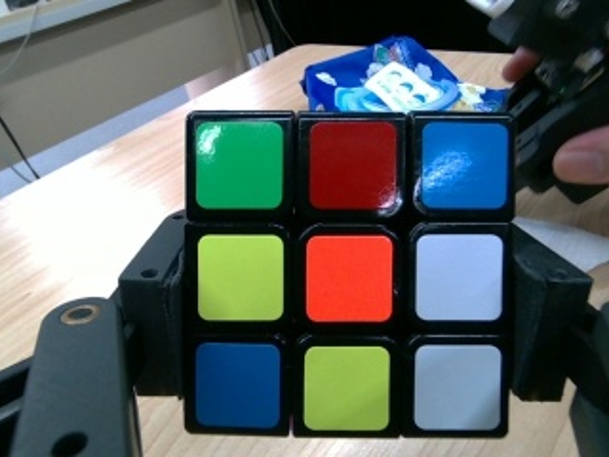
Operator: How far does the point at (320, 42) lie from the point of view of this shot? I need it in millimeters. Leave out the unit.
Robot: 1363
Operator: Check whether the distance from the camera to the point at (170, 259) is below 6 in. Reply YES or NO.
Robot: YES
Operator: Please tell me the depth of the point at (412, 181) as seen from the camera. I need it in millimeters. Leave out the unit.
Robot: 76
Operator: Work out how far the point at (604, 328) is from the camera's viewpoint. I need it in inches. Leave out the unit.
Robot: 2.5
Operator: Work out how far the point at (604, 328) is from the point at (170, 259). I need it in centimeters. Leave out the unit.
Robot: 7.1
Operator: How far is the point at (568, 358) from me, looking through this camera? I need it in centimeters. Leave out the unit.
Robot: 6.9
